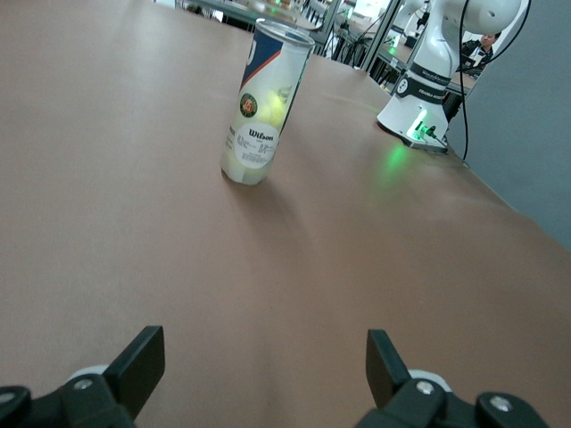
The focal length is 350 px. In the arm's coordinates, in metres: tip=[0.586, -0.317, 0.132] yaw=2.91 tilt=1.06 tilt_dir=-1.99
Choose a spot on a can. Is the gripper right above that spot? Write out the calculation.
Can: pixel (280, 51)
Going straight down, the gripper lands: below the image
Gap right in the image ≈ -0.018 m
Gap up in the image ≈ 0.341 m
Image right, in the arm's axes = (cos(yaw), sin(yaw)) = (cos(2.91), sin(2.91)) = (-0.973, 0.230)
Image up, in the arm's axes = (-sin(yaw), cos(yaw)) = (-0.230, -0.973)
Move = gap right * image right + gap up * image up = -0.018 * (-0.973, 0.230) + 0.341 * (-0.230, -0.973) = (-0.061, -0.336) m
New position = tip + move = (0.586, -0.317) + (-0.061, -0.336) = (0.525, -0.653) m
Distance to move = sqrt((-0.061)^2 + (-0.336)^2) = 0.341 m
Lined up (within 0.02 m)? 0.341 >= 0.02, so no
